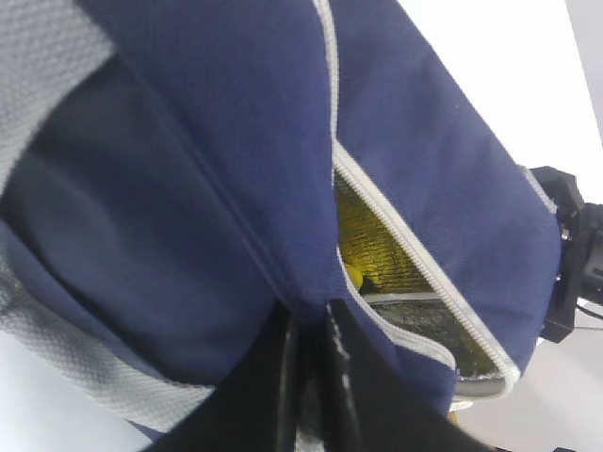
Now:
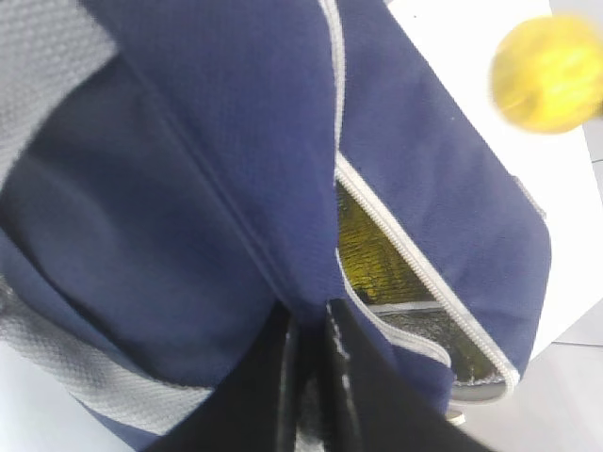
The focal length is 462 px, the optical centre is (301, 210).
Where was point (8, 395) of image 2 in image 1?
[16, 384]
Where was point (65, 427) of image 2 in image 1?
[74, 415]
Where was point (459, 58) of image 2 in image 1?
[466, 42]
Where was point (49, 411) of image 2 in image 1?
[58, 400]
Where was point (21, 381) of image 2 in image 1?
[29, 370]
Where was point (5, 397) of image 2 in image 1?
[14, 386]
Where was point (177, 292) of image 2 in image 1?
[179, 283]
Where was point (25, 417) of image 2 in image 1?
[35, 406]
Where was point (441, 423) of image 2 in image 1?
on the gripper
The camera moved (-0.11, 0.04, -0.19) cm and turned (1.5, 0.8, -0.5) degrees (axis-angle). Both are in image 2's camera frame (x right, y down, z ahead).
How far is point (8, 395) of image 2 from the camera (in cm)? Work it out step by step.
Same point in image 1: (16, 384)
Lens distortion: small
With the camera's turn undone = (16, 384) rotated by (-1.5, -0.8, 0.5) degrees = (2, 397)
Parallax in x = 2 − 8 = -6 px, too small to triangulate
Depth ≈ 23.5 cm
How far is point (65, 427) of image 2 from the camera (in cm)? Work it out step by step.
Same point in image 1: (74, 415)
Lens distortion: small
With the camera's turn undone = (74, 415) rotated by (-1.5, -0.8, 0.5) degrees = (61, 429)
Parallax in x = 61 − 65 = -4 px, too small to triangulate
Depth ≈ 24.9 cm
